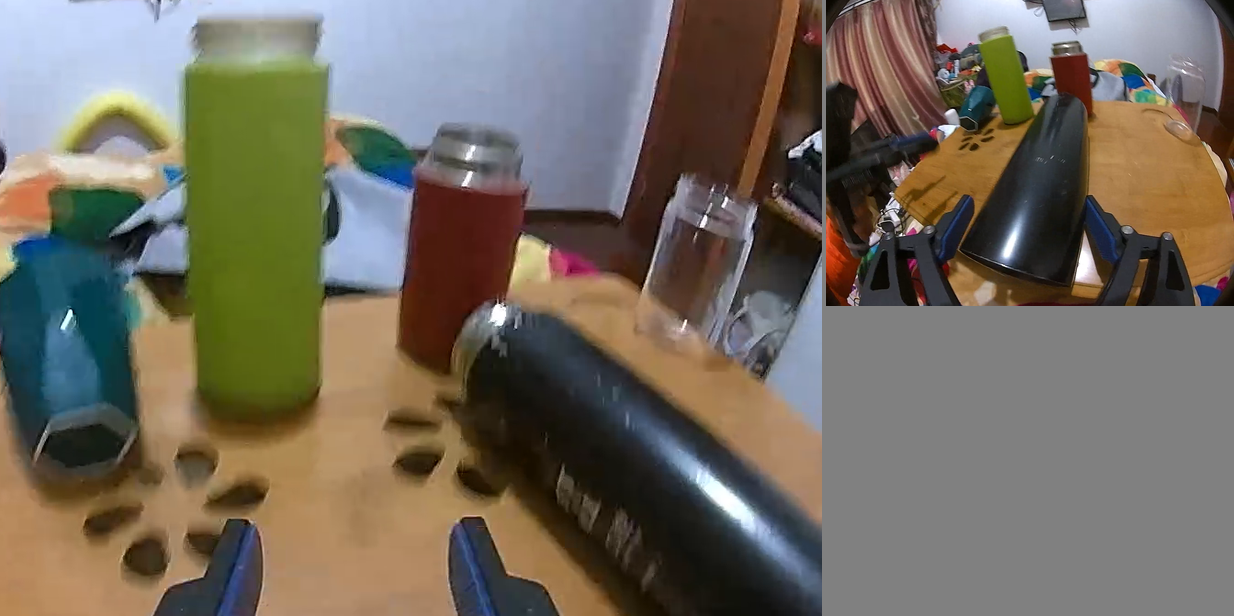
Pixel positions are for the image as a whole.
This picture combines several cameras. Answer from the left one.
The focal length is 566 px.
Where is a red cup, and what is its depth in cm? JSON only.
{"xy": [465, 249], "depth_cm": 27.9}
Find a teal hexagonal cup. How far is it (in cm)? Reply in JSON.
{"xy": [66, 369], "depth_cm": 20.7}
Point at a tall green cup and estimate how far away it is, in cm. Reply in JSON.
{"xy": [254, 222], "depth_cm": 22.1}
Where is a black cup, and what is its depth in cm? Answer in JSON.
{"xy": [663, 479], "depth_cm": 17.7}
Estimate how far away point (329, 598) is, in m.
0.193
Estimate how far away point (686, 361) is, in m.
0.361
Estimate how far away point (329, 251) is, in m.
0.529
